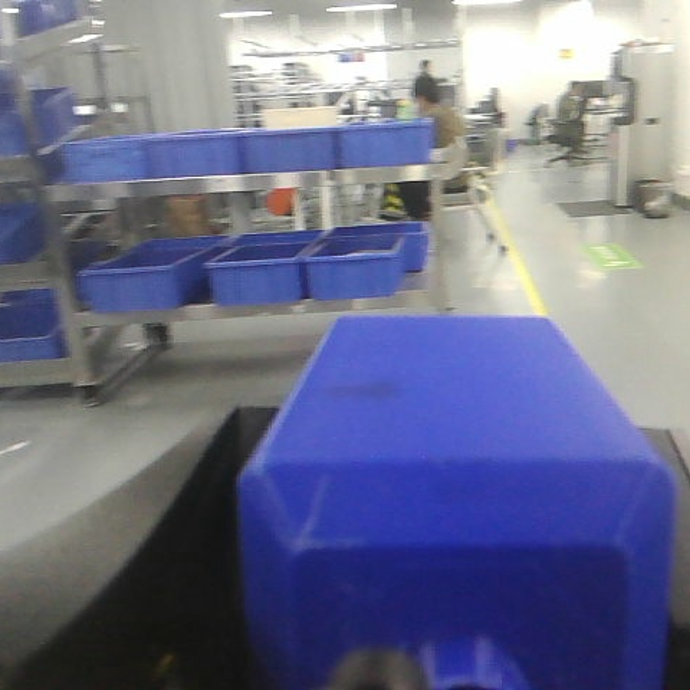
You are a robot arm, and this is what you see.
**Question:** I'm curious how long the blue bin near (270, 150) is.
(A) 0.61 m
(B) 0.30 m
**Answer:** B

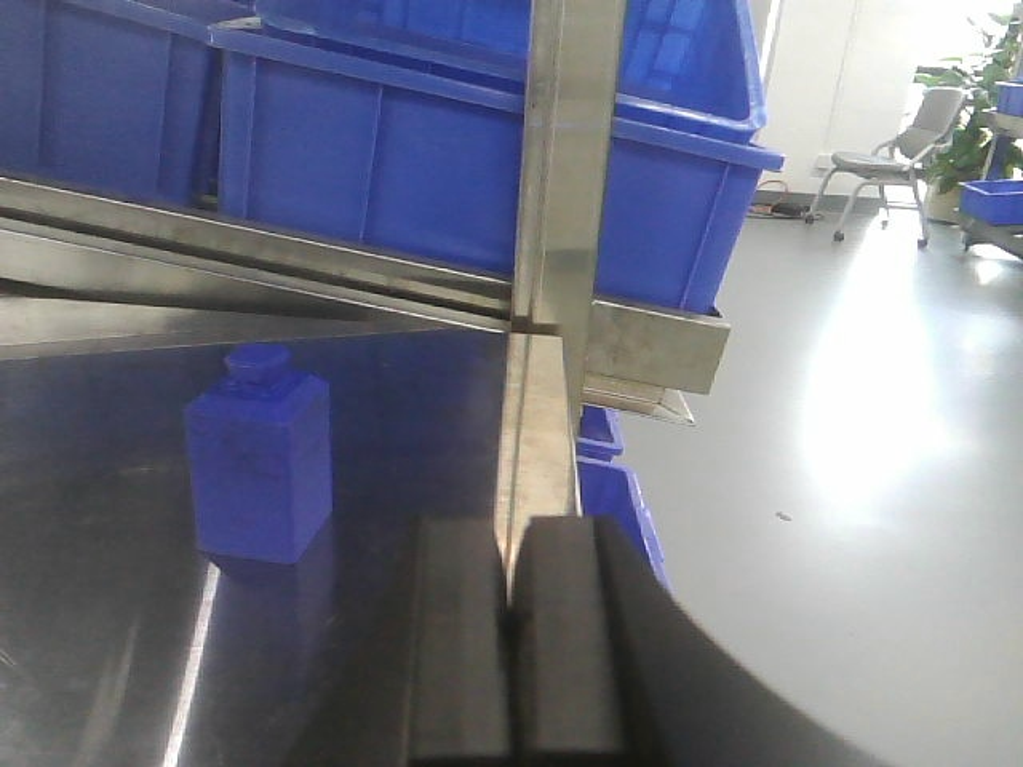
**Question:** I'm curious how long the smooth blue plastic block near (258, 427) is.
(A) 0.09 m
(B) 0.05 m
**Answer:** A

